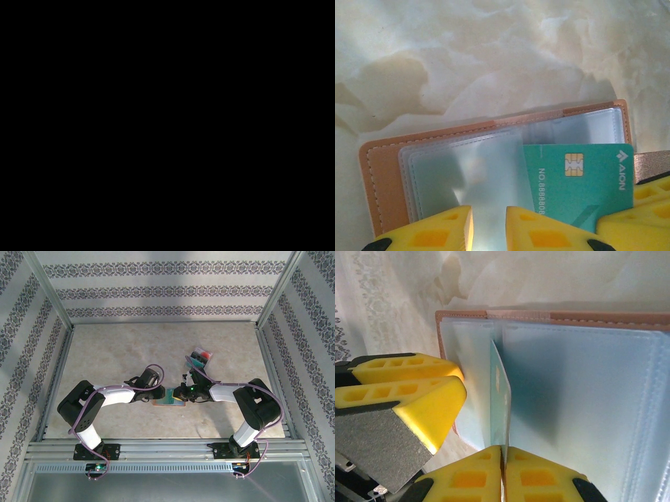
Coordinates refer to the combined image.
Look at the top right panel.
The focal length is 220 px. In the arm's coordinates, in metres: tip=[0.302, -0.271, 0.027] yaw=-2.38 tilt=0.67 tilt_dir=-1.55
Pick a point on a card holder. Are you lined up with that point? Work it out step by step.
Card holder: pixel (383, 185)
Where the gripper would land if it went straight down: (479, 210)
Gap right in the image ≈ -0.040 m
Gap up in the image ≈ 0.015 m
Image right, in the arm's axes = (cos(yaw), sin(yaw)) = (cos(-2.38), sin(-2.38)) = (-0.724, -0.690)
Image up, in the arm's axes = (-sin(yaw), cos(yaw)) = (0.690, -0.724)
Move = gap right × image right + gap up × image up = -0.040 × (-0.724, -0.690) + 0.015 × (0.690, -0.724) = (0.039, 0.017) m
Target = tip + move = (0.302, -0.271) + (0.039, 0.017) = (0.341, -0.254) m
Length of the move = √(0.039² + 0.017²) = 0.043 m
Lined up (within 0.02 m)? 0.043 ≥ 0.02, so no
